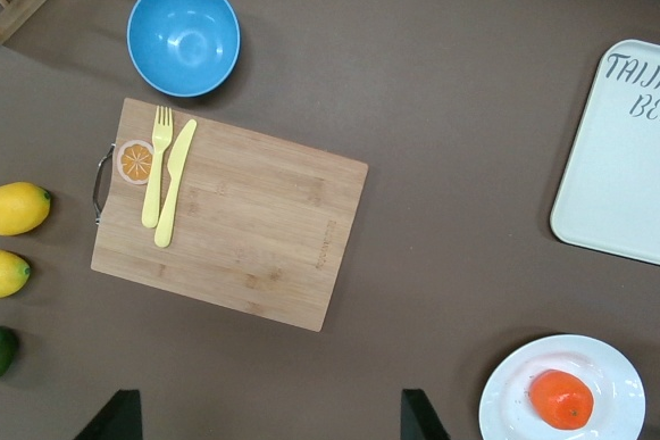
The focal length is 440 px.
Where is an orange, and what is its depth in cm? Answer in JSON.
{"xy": [562, 400], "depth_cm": 57.2}
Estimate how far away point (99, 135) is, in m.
0.583
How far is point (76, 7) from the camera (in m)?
0.560
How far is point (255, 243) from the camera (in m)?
0.592
